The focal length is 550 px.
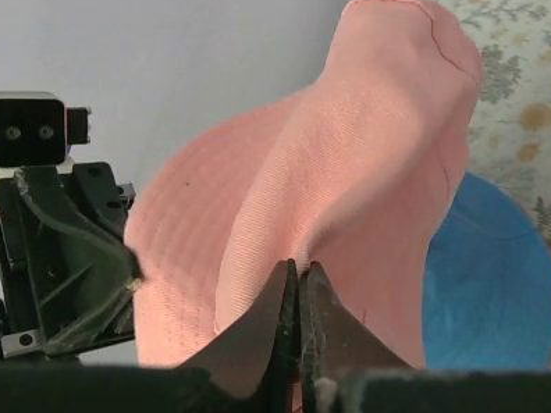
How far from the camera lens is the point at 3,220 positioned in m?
0.291

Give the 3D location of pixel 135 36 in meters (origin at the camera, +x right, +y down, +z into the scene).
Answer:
(-0.179, -0.218, 0.702)

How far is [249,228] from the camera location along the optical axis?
160mm

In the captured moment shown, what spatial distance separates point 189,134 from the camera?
2.580 ft

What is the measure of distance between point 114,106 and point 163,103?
0.066 meters

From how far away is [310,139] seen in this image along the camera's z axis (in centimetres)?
16.7

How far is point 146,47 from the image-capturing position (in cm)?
71.4

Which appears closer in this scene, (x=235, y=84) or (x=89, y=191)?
(x=89, y=191)

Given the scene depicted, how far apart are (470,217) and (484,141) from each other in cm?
20.9

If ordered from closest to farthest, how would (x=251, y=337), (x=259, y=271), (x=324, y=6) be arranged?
(x=251, y=337) → (x=259, y=271) → (x=324, y=6)

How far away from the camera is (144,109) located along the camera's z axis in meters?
0.739

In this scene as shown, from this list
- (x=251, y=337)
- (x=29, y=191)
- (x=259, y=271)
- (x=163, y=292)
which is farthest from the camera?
(x=29, y=191)

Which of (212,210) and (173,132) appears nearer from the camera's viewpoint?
(212,210)

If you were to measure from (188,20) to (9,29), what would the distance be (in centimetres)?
22.0

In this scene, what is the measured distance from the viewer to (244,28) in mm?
780

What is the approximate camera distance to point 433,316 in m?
0.376

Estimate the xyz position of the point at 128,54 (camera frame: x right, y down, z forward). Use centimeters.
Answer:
(-18.8, -19.5, 70.5)

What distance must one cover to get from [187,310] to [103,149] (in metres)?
0.564

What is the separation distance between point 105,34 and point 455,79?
1.932 ft

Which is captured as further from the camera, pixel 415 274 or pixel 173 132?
pixel 173 132

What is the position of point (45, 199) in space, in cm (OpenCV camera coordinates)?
(-11.7, -0.4, 28.2)

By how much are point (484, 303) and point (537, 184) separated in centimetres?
20.9

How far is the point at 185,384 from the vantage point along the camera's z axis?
0.111ft
